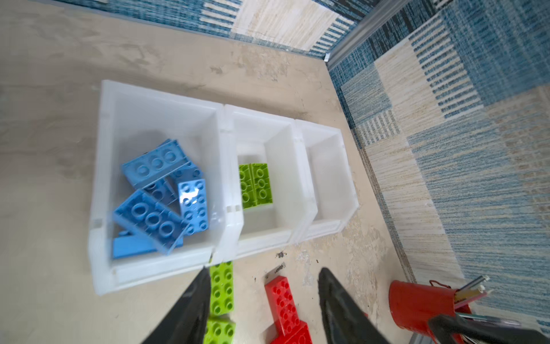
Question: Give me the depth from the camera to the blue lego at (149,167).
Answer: 22.1 cm.

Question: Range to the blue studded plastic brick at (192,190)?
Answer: 23.3 cm.

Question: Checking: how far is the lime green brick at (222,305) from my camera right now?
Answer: 24.6 cm.

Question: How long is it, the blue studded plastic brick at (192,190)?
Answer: 6.0 cm.

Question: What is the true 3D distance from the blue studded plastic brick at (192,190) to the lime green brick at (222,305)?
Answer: 14.3 cm.

